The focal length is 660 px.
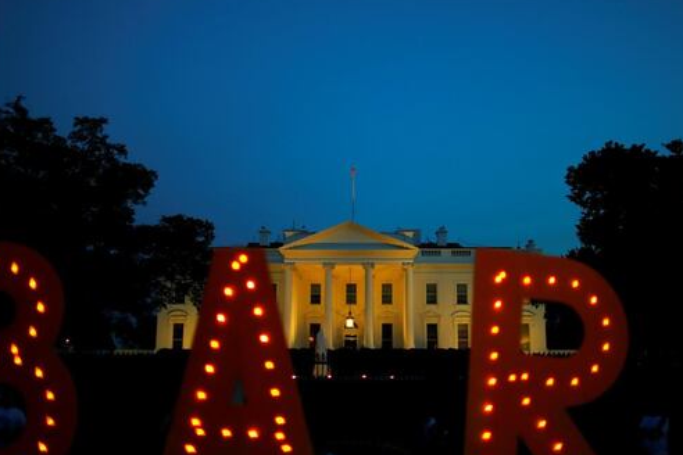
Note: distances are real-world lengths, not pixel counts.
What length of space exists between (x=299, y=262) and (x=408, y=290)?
30.4 feet

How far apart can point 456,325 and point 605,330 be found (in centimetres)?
5186

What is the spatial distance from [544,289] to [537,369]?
22.3 inches

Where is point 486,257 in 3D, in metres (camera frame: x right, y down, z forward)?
(1.05, 0.22, 4.73)

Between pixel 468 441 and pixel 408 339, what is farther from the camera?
pixel 408 339

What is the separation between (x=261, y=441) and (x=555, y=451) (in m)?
2.03

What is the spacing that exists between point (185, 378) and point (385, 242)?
163 ft

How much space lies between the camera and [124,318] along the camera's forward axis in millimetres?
41337

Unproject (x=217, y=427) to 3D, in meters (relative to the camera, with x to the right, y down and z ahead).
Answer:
(-0.86, 1.40, 4.75)

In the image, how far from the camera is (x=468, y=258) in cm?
5682

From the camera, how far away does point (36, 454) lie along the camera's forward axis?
5034 mm

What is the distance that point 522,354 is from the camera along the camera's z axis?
4617 millimetres

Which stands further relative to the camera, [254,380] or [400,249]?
[400,249]

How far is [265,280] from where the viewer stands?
4869 millimetres

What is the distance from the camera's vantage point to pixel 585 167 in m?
34.4

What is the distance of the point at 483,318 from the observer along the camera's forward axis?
4675 mm

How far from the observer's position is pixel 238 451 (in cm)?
475

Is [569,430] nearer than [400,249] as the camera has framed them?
Yes

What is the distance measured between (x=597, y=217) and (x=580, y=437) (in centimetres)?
3172

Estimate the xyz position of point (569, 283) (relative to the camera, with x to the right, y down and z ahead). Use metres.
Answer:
(1.64, 0.41, 4.66)

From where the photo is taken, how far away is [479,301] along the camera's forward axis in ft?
15.4
